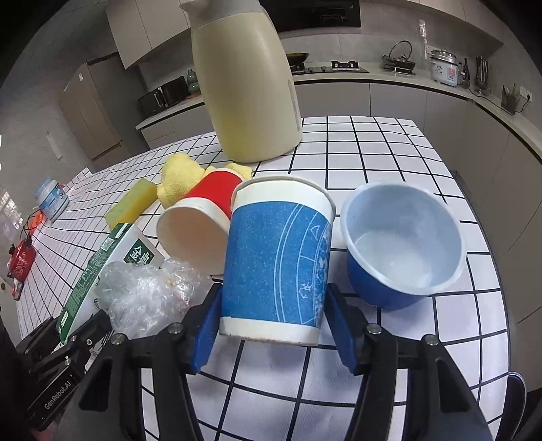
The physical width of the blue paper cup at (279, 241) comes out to 49 mm.
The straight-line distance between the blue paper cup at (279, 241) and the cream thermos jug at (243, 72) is 206 mm.
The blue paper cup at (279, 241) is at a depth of 85 mm.
